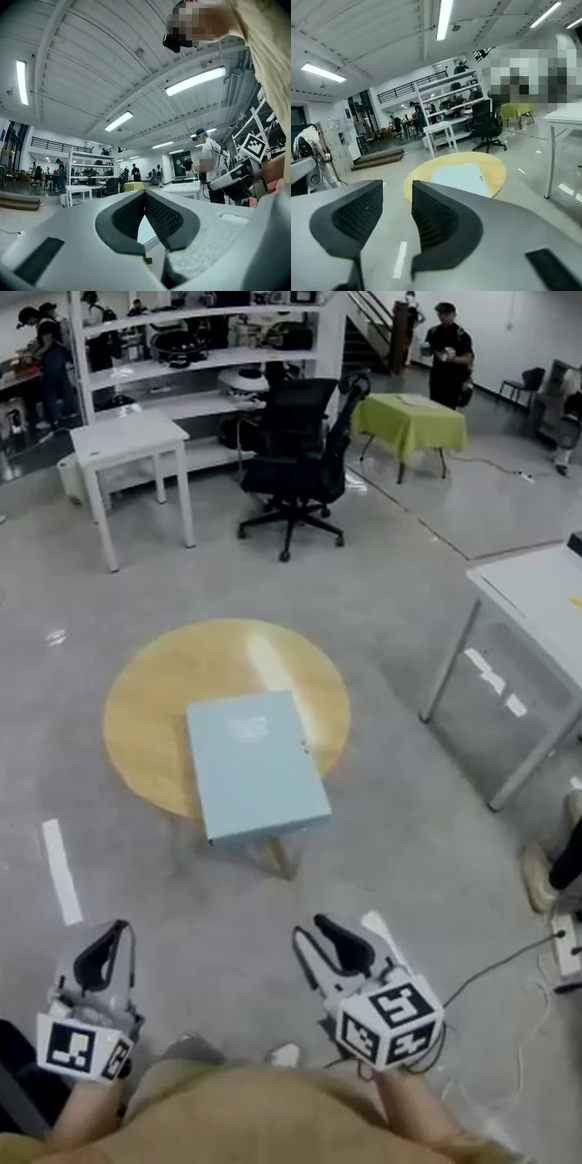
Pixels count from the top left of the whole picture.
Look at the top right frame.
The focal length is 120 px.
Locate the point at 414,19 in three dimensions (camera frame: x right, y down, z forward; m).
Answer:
(-0.258, -2.606, 1.678)

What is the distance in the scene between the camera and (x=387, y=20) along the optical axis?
1404 mm

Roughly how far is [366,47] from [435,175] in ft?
10.358

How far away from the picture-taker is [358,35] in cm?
141.5

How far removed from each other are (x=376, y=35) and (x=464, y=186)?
3.072 meters

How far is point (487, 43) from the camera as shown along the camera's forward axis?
3683 mm

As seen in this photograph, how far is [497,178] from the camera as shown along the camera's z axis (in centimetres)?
61.1

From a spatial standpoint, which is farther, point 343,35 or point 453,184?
point 343,35

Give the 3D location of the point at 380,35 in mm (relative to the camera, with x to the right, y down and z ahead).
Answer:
(-1067, -2409, 1771)

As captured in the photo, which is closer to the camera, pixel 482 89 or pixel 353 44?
pixel 353 44

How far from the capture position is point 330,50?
135.2 cm

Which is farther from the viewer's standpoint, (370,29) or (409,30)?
(409,30)

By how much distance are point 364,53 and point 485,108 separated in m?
3.439

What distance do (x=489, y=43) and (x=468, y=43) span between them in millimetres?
892

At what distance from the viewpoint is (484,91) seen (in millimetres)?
4078

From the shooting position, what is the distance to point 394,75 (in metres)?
3.767

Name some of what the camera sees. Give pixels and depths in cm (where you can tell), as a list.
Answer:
- table (498, 165)
- folder (463, 177): 59.9 cm

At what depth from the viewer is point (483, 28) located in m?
2.848
